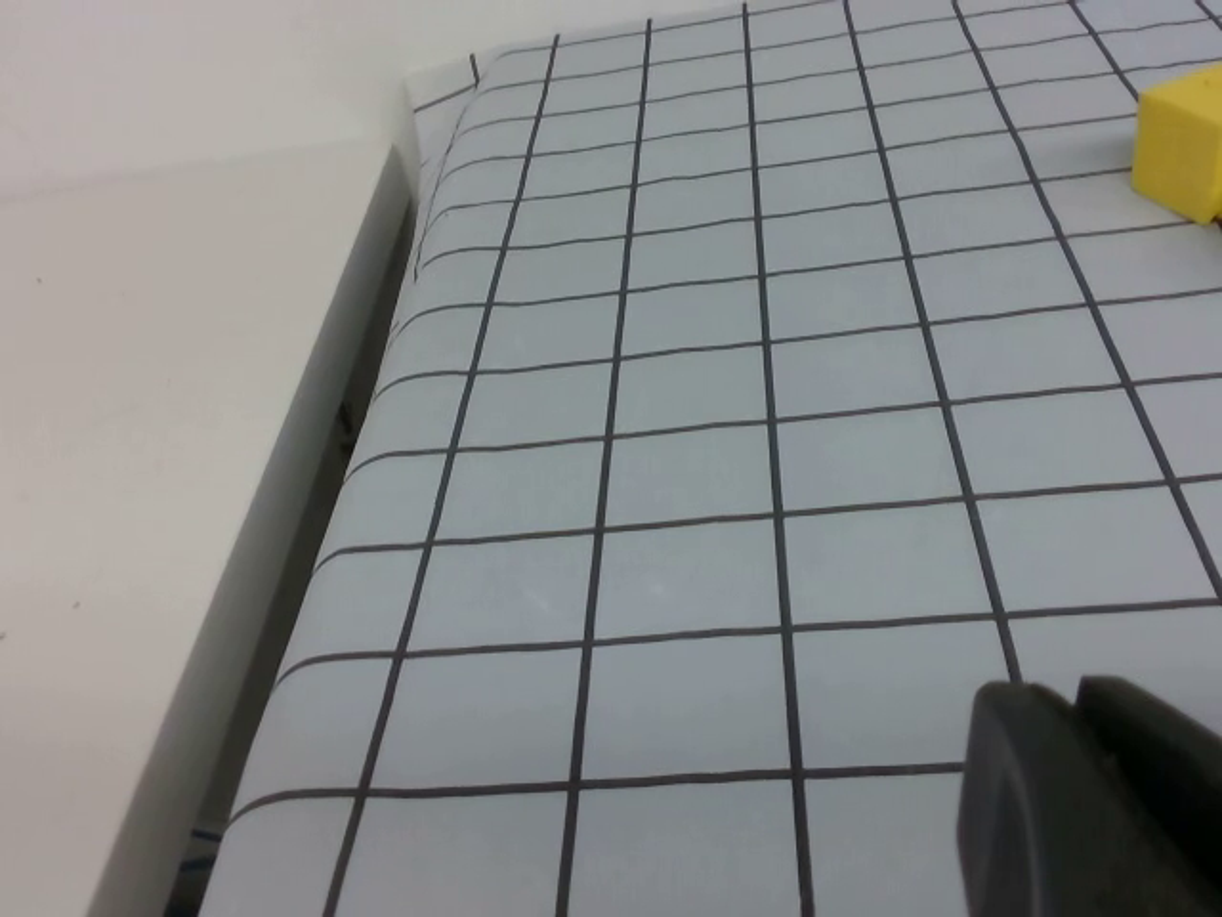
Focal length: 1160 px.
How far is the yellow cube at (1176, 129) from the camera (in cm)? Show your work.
True size ≈ 4.2 cm
Endpoints: (1176, 79), (1176, 213)
Apparent size = 213 − 79 = 134 px
Distance = focal length × true size ÷ apparent size = 1160 × 4.2 ÷ 134 = 36.4 cm
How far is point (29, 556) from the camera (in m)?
0.412
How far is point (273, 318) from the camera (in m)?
0.517
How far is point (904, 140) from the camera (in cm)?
45.9
